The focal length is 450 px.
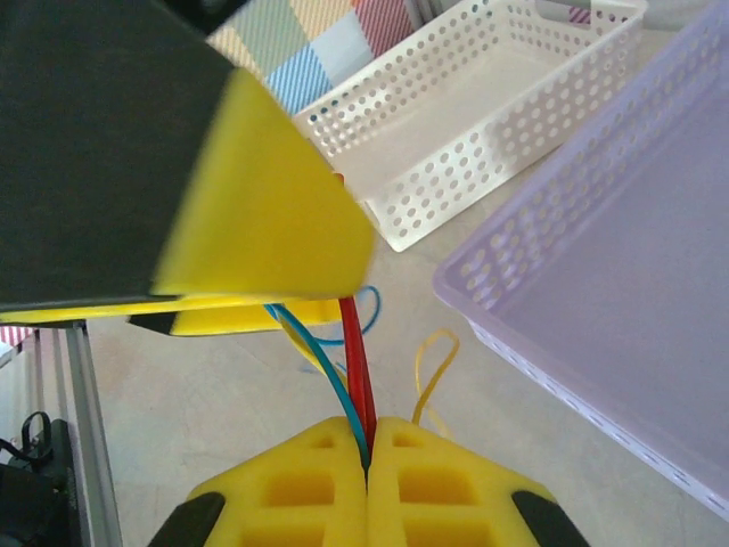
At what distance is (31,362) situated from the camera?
59.1 cm

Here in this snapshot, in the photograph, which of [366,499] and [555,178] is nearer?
[366,499]

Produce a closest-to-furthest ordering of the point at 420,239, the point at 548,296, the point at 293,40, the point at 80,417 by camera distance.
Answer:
1. the point at 548,296
2. the point at 420,239
3. the point at 80,417
4. the point at 293,40

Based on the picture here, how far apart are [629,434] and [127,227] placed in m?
0.21

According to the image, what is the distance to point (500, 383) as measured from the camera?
1.021 ft

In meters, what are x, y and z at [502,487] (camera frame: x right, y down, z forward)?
(0.021, 0.031, 0.064)

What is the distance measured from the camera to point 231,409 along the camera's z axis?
39.9cm

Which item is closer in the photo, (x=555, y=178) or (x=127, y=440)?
(x=555, y=178)

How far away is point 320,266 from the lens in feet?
0.24

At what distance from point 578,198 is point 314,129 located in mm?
308

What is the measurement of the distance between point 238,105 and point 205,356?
0.43 meters

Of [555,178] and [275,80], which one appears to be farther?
[275,80]

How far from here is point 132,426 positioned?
0.44 meters

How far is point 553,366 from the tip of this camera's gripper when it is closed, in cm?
16.1

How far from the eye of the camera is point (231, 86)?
60mm

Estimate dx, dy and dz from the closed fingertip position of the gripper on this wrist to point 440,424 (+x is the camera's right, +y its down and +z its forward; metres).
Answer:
(0.055, 0.069, 0.220)

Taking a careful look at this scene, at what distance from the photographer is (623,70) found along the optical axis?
1.270 feet

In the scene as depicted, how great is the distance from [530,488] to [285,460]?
0.04m

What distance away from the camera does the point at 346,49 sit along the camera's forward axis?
696 mm

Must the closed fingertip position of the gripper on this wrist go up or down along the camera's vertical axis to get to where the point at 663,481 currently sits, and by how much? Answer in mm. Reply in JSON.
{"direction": "down", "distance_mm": 77}

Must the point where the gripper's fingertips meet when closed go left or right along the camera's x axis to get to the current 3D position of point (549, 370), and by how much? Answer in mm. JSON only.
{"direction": "right", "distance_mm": 93}

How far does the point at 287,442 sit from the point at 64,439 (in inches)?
19.69

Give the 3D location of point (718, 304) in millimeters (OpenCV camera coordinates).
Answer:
(227, 19, 280)

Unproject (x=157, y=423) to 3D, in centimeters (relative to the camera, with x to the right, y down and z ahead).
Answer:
(-19.4, 14.3, 42.9)

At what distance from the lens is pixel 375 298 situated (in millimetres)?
406

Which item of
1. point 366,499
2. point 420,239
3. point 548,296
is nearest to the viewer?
point 366,499

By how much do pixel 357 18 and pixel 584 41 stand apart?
374 mm
